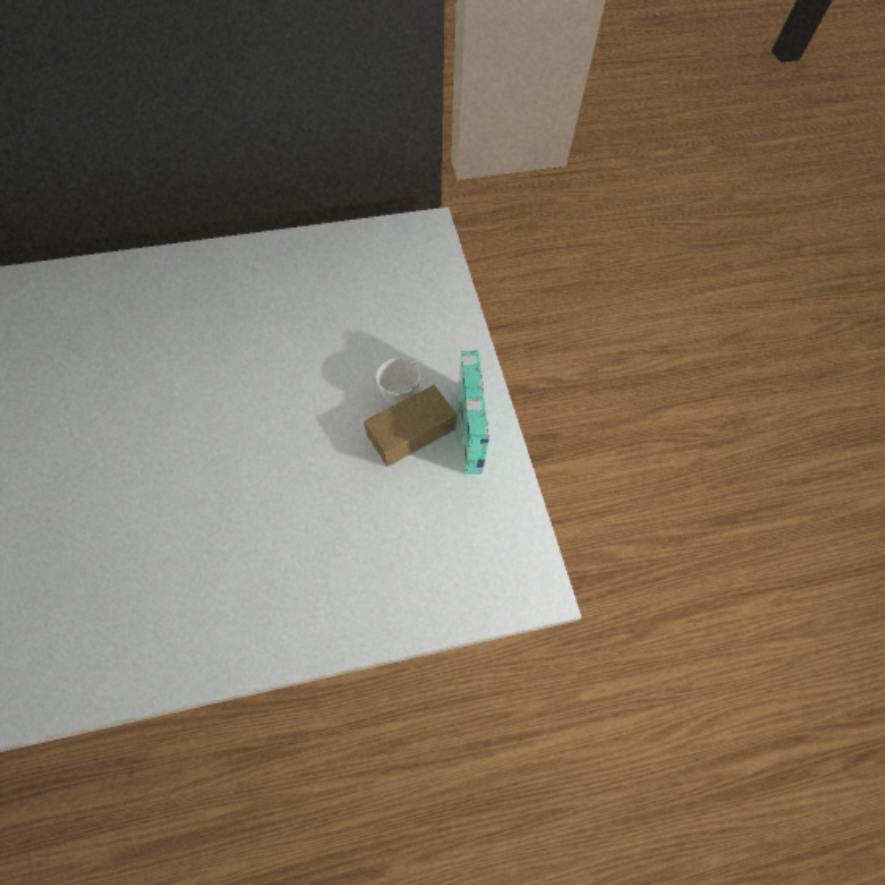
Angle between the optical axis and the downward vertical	28°
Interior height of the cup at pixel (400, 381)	5 cm
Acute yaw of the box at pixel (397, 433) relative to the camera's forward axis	56°
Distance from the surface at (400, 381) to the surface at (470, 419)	19 cm
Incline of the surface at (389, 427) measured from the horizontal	0°
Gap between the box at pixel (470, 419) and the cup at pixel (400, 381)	6 cm
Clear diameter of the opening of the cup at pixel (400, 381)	6 cm
